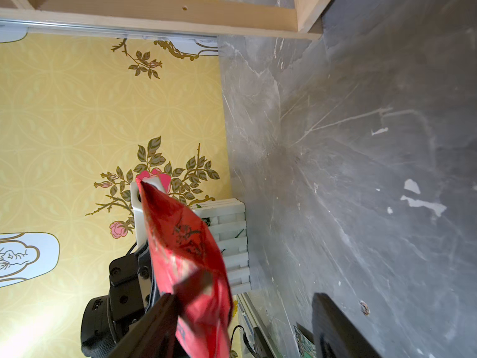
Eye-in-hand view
the tea bag at (187,255) target offset from fingertips = 23 millimeters to the left, 23 millimeters up and 4 millimeters forward
